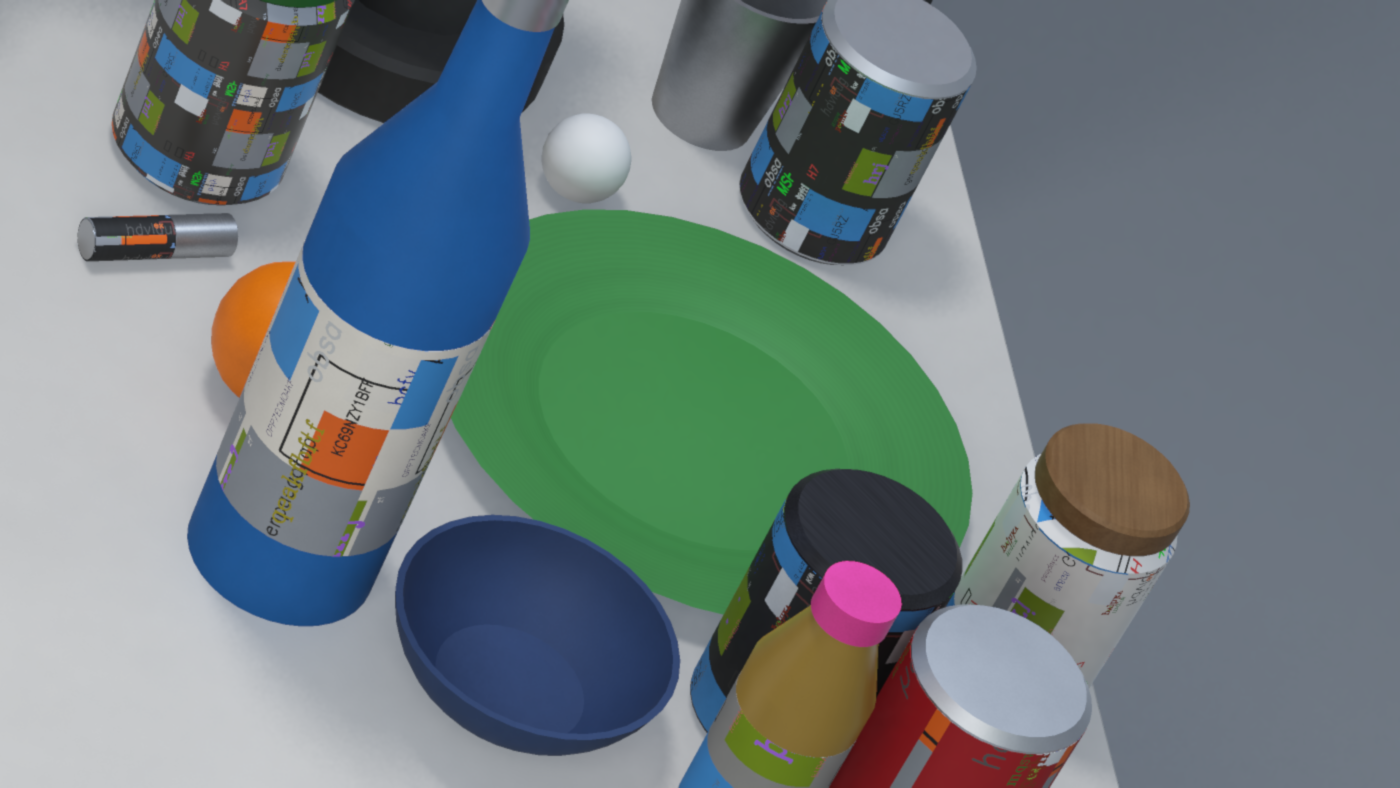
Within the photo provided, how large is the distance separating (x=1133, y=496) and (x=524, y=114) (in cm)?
37.6

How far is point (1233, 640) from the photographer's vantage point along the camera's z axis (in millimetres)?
3230

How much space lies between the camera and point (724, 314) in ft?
6.103

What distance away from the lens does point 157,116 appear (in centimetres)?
176.7

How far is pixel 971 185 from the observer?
3537 mm

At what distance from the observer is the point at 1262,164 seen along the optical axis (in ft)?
12.214

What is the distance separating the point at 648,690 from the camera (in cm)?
164.2

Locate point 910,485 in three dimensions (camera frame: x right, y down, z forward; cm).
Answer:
(9.0, 3.9, 181.4)

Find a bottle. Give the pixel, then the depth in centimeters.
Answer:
(802, 690), 153.3 centimeters

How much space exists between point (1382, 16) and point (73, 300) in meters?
2.451

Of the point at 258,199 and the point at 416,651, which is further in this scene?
the point at 258,199

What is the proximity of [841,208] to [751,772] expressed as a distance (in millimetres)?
409

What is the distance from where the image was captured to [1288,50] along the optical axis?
3.876 m

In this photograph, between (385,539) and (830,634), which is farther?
(385,539)

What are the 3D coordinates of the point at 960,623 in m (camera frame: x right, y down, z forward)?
(0.099, 0.087, 1.605)

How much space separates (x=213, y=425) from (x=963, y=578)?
31.5 cm

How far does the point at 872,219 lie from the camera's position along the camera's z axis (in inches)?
75.05

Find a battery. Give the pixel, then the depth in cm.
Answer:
(157,237), 174.4 cm

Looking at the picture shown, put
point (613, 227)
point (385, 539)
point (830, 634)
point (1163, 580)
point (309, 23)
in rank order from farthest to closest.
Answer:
1. point (1163, 580)
2. point (613, 227)
3. point (309, 23)
4. point (385, 539)
5. point (830, 634)
